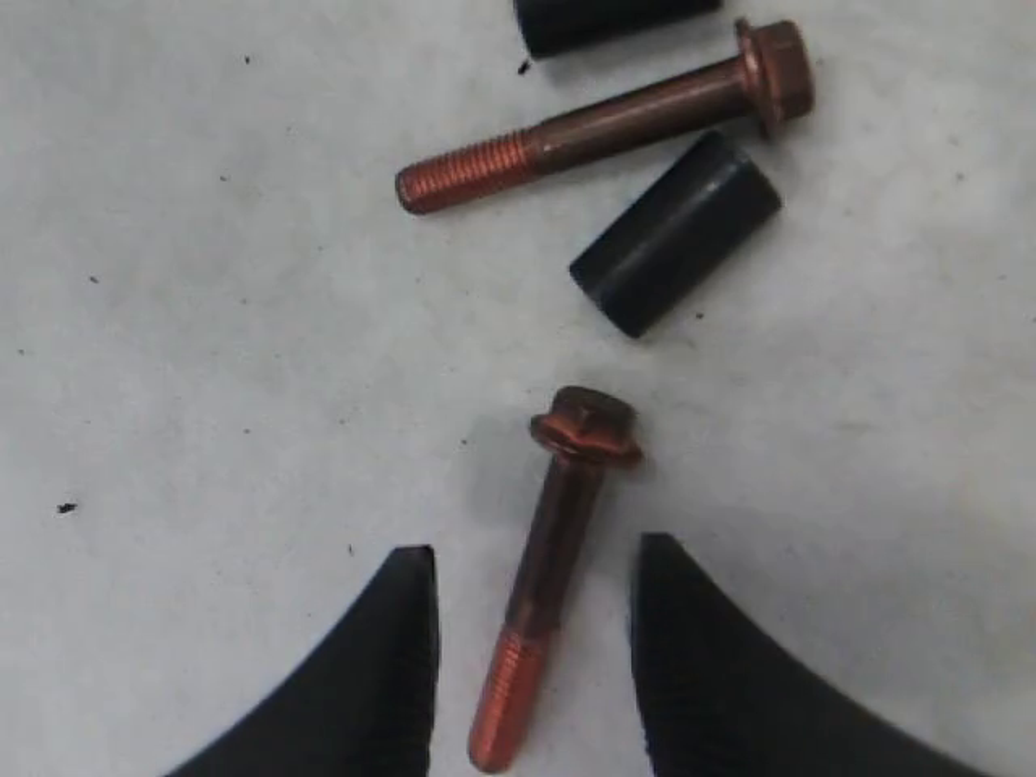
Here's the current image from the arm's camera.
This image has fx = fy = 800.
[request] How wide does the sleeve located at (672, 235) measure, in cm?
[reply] Approx. 1.7 centimetres.
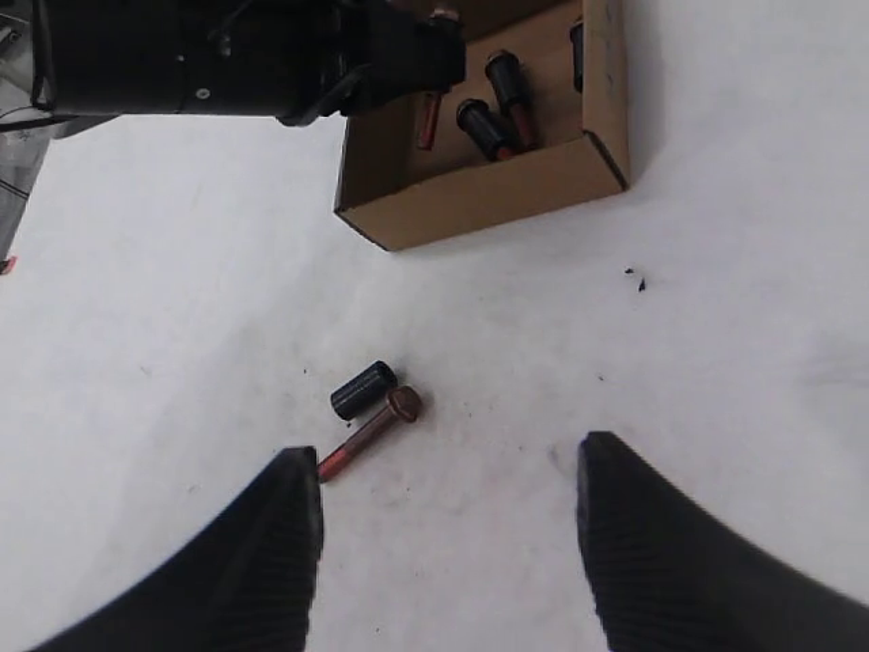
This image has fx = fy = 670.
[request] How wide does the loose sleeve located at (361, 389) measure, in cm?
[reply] Approx. 1.8 centimetres.
